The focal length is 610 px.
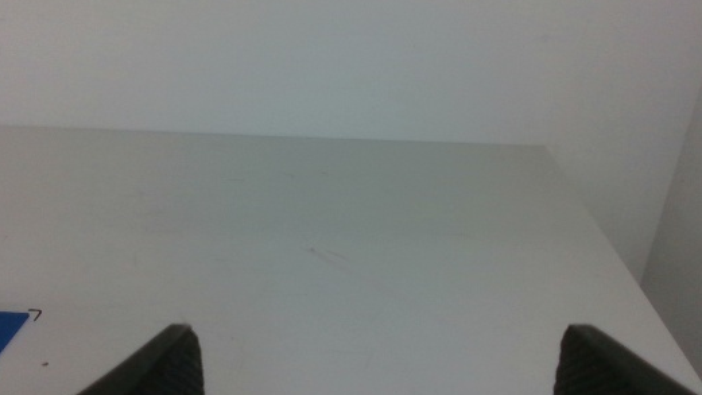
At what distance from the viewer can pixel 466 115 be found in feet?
2.154

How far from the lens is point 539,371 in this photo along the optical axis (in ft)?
1.182

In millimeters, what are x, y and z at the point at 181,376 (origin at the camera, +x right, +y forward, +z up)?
(-29, 105, -31)

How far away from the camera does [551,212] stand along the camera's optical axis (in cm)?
54.6

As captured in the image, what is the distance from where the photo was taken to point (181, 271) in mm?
432

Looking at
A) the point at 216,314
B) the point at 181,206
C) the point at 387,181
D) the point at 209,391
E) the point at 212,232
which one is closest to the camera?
the point at 209,391

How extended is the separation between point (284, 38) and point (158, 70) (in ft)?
0.446

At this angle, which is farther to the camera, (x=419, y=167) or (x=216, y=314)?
(x=419, y=167)

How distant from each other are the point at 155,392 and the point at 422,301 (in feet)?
1.088

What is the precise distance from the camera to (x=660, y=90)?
64.6 centimetres

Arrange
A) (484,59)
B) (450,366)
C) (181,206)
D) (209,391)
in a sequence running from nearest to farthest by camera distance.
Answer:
(209,391) < (450,366) < (181,206) < (484,59)

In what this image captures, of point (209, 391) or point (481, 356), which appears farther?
point (481, 356)

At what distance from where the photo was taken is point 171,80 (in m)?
0.635

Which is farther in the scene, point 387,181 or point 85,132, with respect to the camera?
point 85,132

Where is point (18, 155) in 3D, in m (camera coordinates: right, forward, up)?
(-0.316, 0.583, 0.040)

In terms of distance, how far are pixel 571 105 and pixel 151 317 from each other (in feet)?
1.582

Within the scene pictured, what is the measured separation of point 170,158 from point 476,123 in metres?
0.321

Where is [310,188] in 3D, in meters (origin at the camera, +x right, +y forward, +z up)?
(-0.037, 0.558, 0.009)

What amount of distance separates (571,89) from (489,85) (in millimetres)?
87

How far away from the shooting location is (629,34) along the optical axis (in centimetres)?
61.9

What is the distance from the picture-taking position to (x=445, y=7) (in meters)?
0.603

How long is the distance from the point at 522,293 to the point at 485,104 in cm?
27.7

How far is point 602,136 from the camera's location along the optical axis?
0.670 metres
